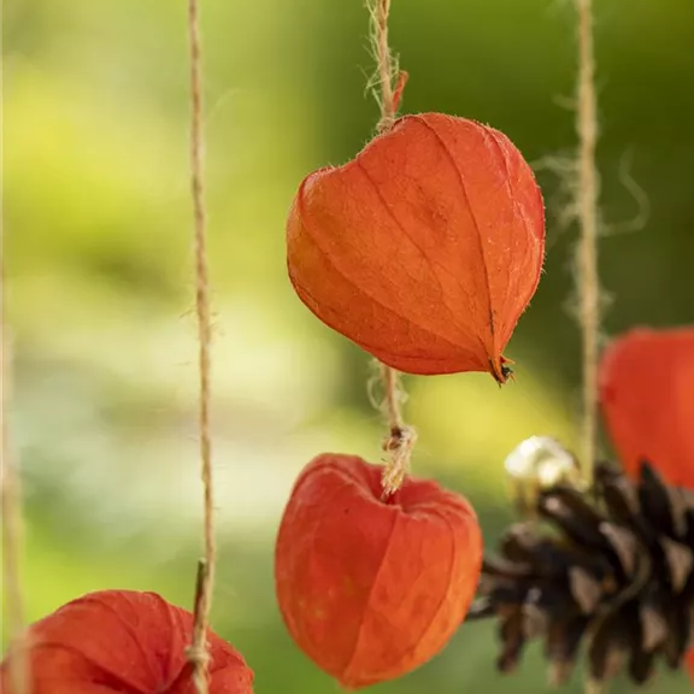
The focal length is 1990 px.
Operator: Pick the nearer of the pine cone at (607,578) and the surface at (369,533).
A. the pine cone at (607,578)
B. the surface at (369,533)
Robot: B.
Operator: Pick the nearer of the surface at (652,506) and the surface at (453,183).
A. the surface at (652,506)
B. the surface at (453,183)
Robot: B.
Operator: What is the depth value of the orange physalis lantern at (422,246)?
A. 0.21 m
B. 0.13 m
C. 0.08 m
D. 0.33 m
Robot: D.
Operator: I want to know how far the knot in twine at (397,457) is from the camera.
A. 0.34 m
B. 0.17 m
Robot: A.
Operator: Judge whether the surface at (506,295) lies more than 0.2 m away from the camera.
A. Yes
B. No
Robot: A.
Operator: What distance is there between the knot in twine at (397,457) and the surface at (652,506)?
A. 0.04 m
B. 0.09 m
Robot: B.
